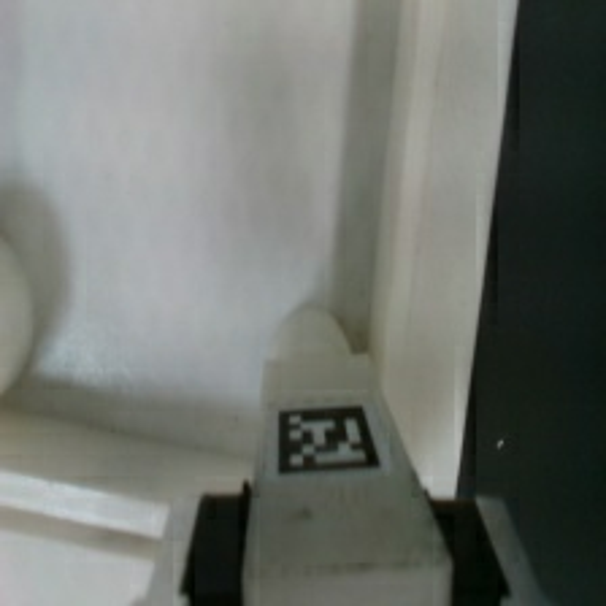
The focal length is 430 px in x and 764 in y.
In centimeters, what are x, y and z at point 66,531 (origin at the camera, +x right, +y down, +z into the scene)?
(-7.7, 4.2, 13.7)

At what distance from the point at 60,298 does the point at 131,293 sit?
0.024m

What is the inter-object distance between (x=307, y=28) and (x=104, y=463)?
107 millimetres

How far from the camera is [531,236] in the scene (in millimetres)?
157

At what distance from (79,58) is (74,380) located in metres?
0.063

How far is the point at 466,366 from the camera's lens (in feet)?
0.434

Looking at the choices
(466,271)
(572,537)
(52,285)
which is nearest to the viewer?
(466,271)

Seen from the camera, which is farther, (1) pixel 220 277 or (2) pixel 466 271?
(1) pixel 220 277

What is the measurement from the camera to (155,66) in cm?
14.3

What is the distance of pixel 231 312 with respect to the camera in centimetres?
15.4

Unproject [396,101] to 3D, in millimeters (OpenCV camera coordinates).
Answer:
(30, -37, 143)

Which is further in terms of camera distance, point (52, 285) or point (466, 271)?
point (52, 285)

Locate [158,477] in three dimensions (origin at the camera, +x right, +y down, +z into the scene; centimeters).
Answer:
(-5.0, 3.4, 14.4)

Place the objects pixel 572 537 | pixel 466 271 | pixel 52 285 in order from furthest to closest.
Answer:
pixel 572 537
pixel 52 285
pixel 466 271

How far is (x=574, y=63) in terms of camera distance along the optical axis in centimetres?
15.1

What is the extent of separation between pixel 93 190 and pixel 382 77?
0.333 feet

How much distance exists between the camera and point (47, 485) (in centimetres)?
13.5

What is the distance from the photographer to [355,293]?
0.507 ft

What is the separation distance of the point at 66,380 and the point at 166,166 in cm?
5.7

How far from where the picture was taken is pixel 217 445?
0.159 metres

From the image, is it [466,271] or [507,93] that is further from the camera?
[507,93]

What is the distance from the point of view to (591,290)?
161 millimetres

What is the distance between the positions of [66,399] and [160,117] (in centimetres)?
6.7
